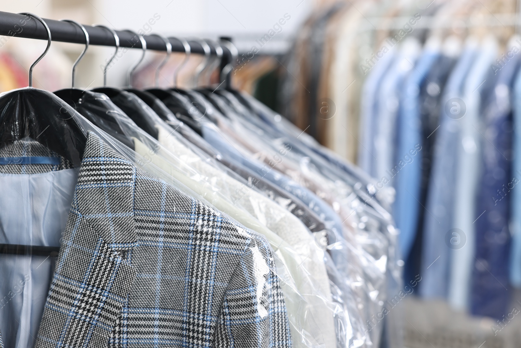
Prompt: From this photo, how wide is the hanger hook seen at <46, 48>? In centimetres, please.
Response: 4.7 cm

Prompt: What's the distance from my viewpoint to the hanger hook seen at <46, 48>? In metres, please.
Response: 0.717 m

